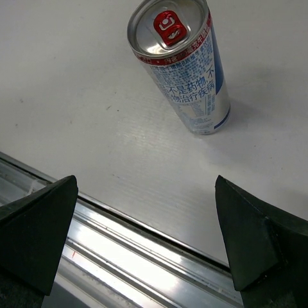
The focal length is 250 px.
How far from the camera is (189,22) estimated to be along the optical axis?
148 millimetres

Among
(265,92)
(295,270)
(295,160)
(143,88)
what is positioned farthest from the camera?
(143,88)

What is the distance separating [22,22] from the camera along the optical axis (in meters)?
0.45

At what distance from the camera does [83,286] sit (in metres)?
0.27

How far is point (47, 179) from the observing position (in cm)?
32.4

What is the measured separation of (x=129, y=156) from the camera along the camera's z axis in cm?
28.8

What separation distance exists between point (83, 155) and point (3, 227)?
238 mm

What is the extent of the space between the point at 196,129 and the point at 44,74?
0.881 feet

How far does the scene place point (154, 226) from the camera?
0.836 feet

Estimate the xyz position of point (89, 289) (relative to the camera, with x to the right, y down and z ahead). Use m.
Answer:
(-0.067, 0.141, 0.262)

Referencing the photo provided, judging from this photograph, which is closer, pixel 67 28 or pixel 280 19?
pixel 280 19

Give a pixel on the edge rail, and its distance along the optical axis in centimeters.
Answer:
[137, 257], 25.3 centimeters

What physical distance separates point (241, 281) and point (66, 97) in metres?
0.32

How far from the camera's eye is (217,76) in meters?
0.18

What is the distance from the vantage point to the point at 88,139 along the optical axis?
316 millimetres

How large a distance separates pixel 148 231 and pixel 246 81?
18.4 centimetres

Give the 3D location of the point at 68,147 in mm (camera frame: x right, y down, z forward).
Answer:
(-111, -8, 326)

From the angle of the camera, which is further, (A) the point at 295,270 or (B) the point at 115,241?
(B) the point at 115,241

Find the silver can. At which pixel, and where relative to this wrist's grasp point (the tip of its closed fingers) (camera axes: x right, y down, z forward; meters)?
(184, 71), offset (0.024, -0.070, 0.009)
